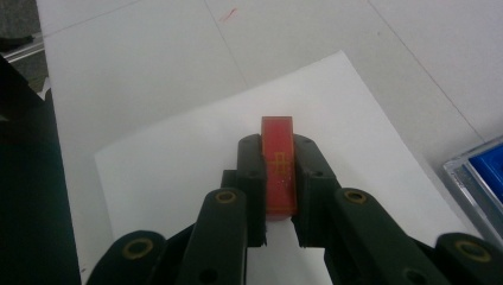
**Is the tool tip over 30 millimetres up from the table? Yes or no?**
No.

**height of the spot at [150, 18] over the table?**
0 millimetres.

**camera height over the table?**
125 millimetres.

